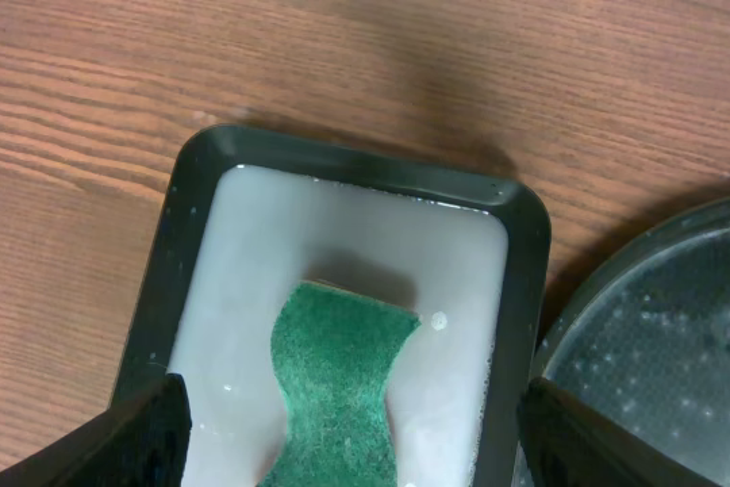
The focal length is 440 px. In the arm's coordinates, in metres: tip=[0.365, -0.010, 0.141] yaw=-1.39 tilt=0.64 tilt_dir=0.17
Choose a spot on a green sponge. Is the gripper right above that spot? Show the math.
Green sponge: pixel (341, 379)
Where the gripper would land: (350, 359)
Offset right in the picture ≈ -0.005 m
Offset up in the picture ≈ -0.008 m
Picture right, in the arm's axes = (cos(yaw), sin(yaw)) = (cos(-1.39), sin(-1.39)) = (0.180, -0.984)
Picture up, in the arm's axes = (-sin(yaw), cos(yaw)) = (0.984, 0.180)
Move = offset right × picture right + offset up × picture up = -0.005 × (0.180, -0.984) + (-0.008) × (0.984, 0.180) = (-0.009, 0.003) m
New position = tip + move = (0.365, -0.010) + (-0.009, 0.003) = (0.356, -0.007) m
Length of the move = √((-0.009)² + 0.003²) = 0.009 m
Lined up (within 0.02 m)? 0.009 < 0.02, so yes
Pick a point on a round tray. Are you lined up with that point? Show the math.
Round tray: pixel (690, 340)
Where the gripper would land: (350, 359)
Offset right in the picture ≈ 0.186 m
Offset up in the picture ≈ 0.009 m
Picture right, in the arm's axes = (cos(yaw), sin(yaw)) = (cos(-1.39), sin(-1.39)) = (0.180, -0.984)
Picture up, in the arm's axes = (-sin(yaw), cos(yaw)) = (0.984, 0.180)
Move = offset right × picture right + offset up × picture up = 0.186 × (0.180, -0.984) + 0.009 × (0.984, 0.180) = (0.042, -0.181) m
New position = tip + move = (0.365, -0.010) + (0.042, -0.181) = (0.407, -0.191) m
Length of the move = √(0.042² + (-0.181)²) = 0.186 m
Lined up (within 0.02 m)? 0.186 ≥ 0.02, so no
